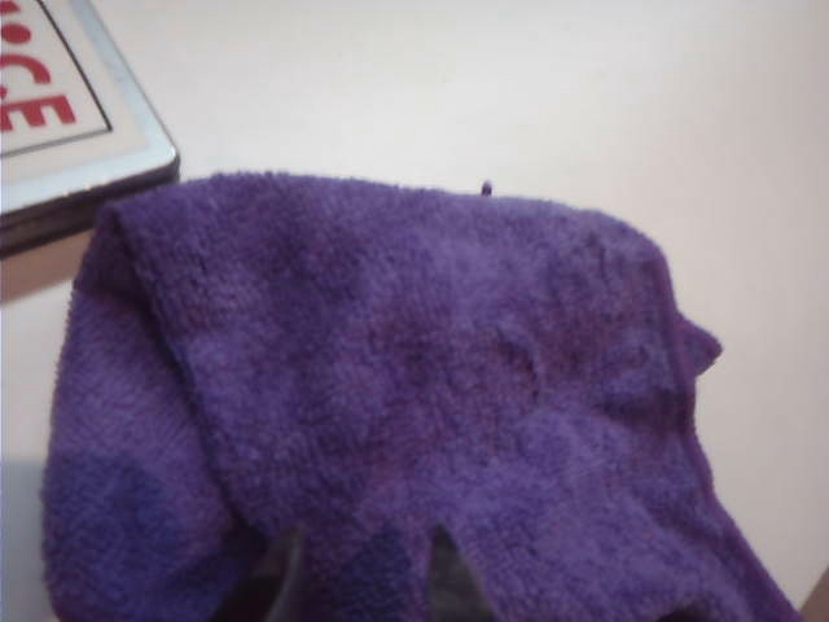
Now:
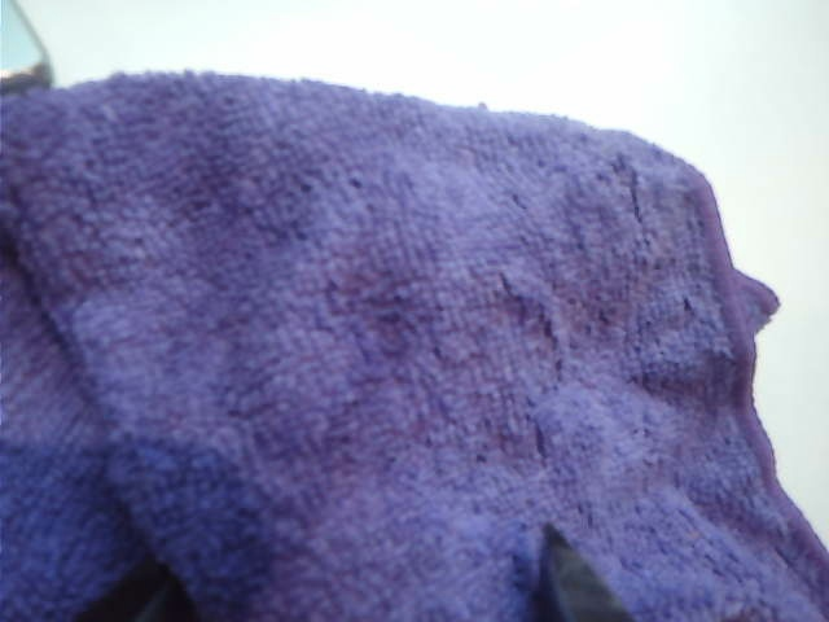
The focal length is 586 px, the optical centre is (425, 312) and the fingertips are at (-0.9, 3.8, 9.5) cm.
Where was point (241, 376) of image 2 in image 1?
[307, 396]
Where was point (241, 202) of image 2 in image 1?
[307, 270]
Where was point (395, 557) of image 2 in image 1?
[415, 528]
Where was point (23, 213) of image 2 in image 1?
[158, 278]
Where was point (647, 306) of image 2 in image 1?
[610, 350]
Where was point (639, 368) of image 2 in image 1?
[602, 397]
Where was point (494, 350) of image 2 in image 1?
[490, 382]
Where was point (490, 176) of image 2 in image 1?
[490, 250]
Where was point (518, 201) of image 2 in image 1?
[511, 269]
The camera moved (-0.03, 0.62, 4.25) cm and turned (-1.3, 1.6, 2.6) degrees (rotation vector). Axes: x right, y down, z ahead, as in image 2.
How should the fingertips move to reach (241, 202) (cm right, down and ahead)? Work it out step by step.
Same point in image 1: (307, 270)
Lens distortion: small
With the camera's turn undone = (307, 270) rotated by (1.3, -1.6, -2.6) degrees = (288, 262)
Parallax in y = 262 - 202 = 60 px
Pixels from centre = 262 - 312 = -50 px
Depth = (focal length · move down - pixels from centre · move ahead) / parallax = (586 · 0.62 - (-50) · 4.25) / 60 = (363.32 - (-212.5)) / 60 = 575.82 / 60 = 9.6 cm
Right of the camera = (x - centre x) · depth / focal length = (241 - 425) · 9.6 / 586 = -3.0 cm
Down from the camera = (y - centre y) · depth / focal length = (202 - 312) · 9.6 / 586 = -1.8 cm
From the fingertips = (right, down, depth) - fingertips = (-3.0, -1.8, 9.6) - (-0.9, 3.8, 9.5) = (-2.1, -5.6, 0.1) cm
Between the fingers? no
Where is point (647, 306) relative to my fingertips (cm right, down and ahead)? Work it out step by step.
Same point in image 1: (610, 350)
Lens distortion: small
With the camera's turn undone = (610, 350) rotated by (1.3, -1.6, -2.6) degrees = (593, 328)
Parallax in x = 593 - 647 = -54 px
Pixels from centre = 593 - 425 = 168 px
Depth = (focal length · move right - pixels from centre · move ahead) / parallax = (586 · (-0.03) - 168 · 4.25) / (-54) = (-17.58 - 714) / (-54) = -731.58 / (-54) = 13.5 cm
Right of the camera = (x - centre x) · depth / focal length = (647 - 425) · 13.5 / 586 = 5.1 cm
Down from the camera = (y - centre y) · depth / focal length = (306 - 312) · 13.5 / 586 = -0.1 cm
From the fingertips = (right, down, depth) - fingertips = (5.1, -0.1, 13.5) - (-0.9, 3.8, 9.5) = (6.0, -3.9, 4.0) cm
Between the fingers? no
